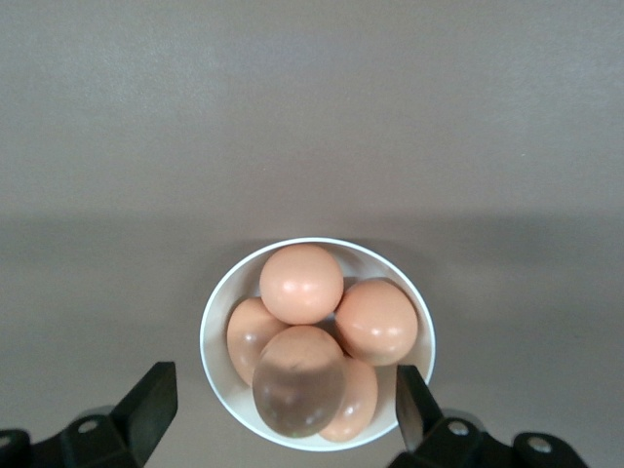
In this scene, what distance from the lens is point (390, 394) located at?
0.673 ft

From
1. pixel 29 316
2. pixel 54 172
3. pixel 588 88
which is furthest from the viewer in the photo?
pixel 29 316

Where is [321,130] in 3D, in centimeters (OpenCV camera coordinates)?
(0.4, -5.9, 21.2)

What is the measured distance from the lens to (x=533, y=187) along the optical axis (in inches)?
8.35

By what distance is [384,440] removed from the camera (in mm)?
255

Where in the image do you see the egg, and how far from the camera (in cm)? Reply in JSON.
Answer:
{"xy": [301, 283], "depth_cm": 17.6}

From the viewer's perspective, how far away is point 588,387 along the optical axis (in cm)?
23.7

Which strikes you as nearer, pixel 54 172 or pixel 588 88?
pixel 588 88

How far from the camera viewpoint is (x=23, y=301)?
24.7 centimetres

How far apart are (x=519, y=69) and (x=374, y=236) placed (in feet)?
0.387

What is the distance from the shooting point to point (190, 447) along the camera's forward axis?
26.5cm

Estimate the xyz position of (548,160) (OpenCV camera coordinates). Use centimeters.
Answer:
(13.0, -4.2, 20.8)

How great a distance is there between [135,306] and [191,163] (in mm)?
101

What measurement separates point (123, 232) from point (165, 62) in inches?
4.07

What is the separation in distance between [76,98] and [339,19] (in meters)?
0.156

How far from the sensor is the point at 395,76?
0.203m

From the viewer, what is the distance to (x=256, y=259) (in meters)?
0.193

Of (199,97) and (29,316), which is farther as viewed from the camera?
(29,316)
